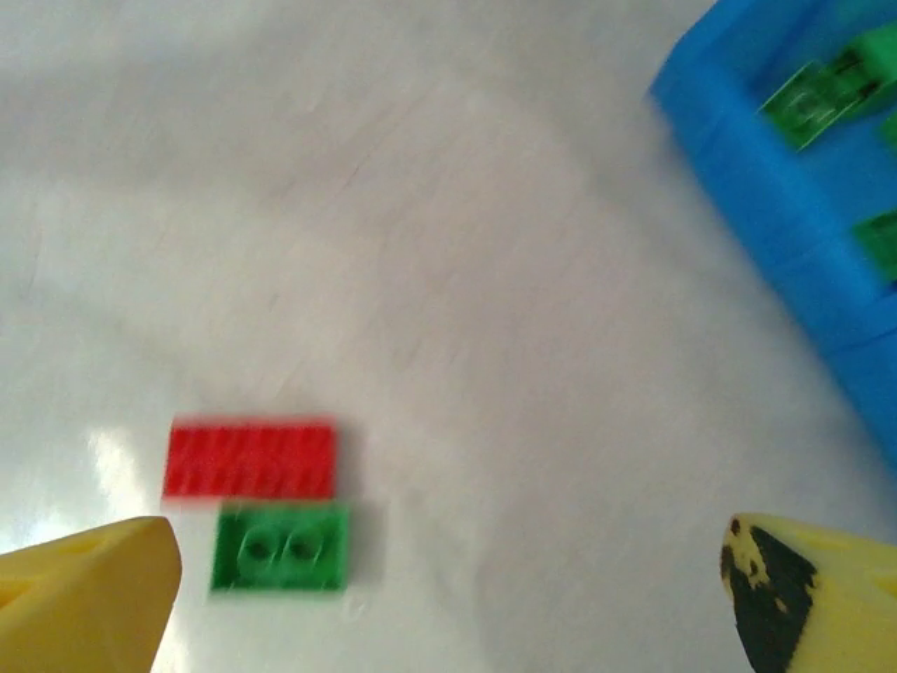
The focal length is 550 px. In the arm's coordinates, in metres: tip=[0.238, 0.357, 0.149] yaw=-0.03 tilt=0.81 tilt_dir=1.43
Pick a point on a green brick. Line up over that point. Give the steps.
Green brick: at (272, 547)
Spot straight below the gripper: (410, 541)
Gap right in the image ≈ -0.053 m
Gap up in the image ≈ -0.002 m
Image right, in the arm's axes = (cos(yaw), sin(yaw)) = (cos(-0.03), sin(-0.03)) = (1.000, -0.030)
Image up, in the arm's axes = (-sin(yaw), cos(yaw)) = (0.030, 1.000)
Move = gap right × image right + gap up × image up = -0.053 × (1.000, -0.030) + (-0.002) × (0.030, 1.000) = (-0.053, 0.000) m
New position = tip + move = (0.238, 0.357) + (-0.053, 0.000) = (0.185, 0.357) m
Length of the move = √((-0.053)² + 0.000²) = 0.053 m
Lined up to begin with (within 0.02 m)? 0.053 ≥ 0.02, so no
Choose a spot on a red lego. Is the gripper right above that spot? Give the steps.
Red lego: at (219, 456)
Spot straight below the gripper: (410, 541)
Gap right in the image ≈ -0.076 m
Gap up in the image ≈ 0.031 m
Image right, in the arm's axes = (cos(yaw), sin(yaw)) = (cos(-0.03), sin(-0.03)) = (1.000, -0.030)
Image up, in the arm's axes = (-sin(yaw), cos(yaw)) = (0.030, 1.000)
Move = gap right × image right + gap up × image up = -0.076 × (1.000, -0.030) + 0.031 × (0.030, 1.000) = (-0.075, 0.033) m
New position = tip + move = (0.238, 0.357) + (-0.075, 0.033) = (0.163, 0.390) m
Length of the move = √((-0.075)² + 0.033²) = 0.082 m
Lined up (within 0.02 m)? 0.082 ≥ 0.02, so no
